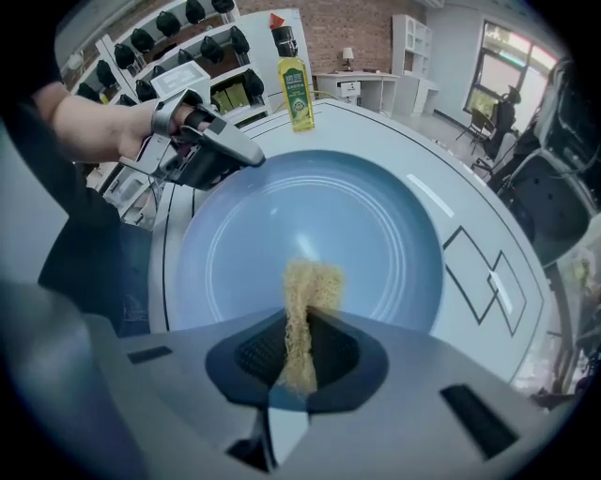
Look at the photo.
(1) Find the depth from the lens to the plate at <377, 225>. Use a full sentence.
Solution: The plate at <377, 225> sits 0.13 metres from the camera.
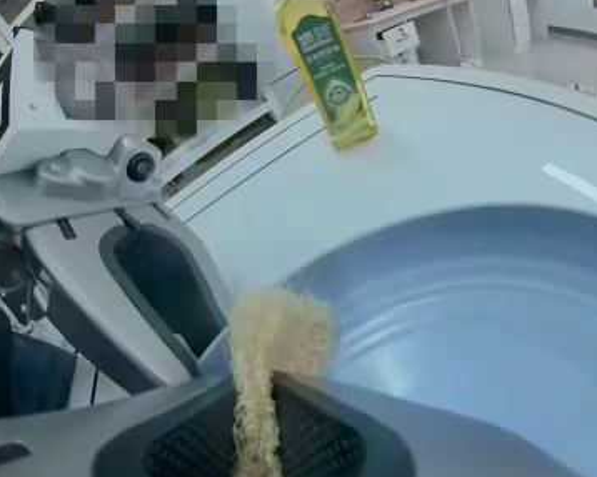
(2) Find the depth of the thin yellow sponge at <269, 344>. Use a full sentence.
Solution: The thin yellow sponge at <269, 344> sits 0.10 metres from the camera.
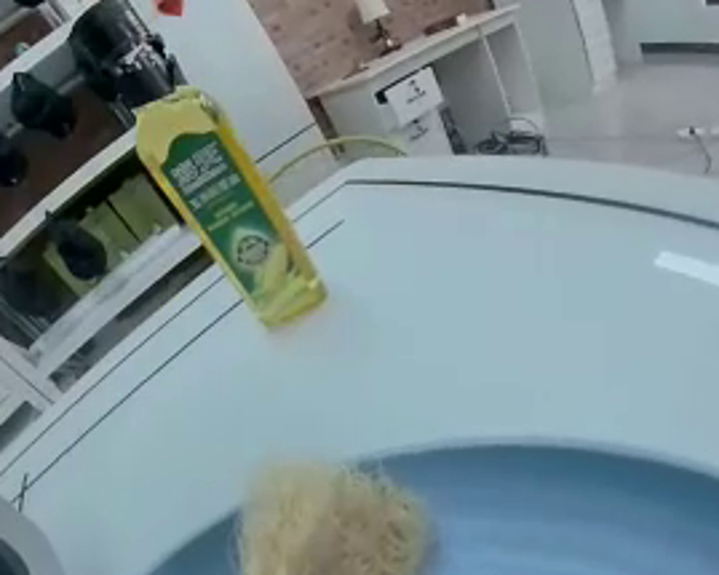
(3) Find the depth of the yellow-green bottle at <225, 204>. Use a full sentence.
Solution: The yellow-green bottle at <225, 204> sits 0.22 metres from the camera.
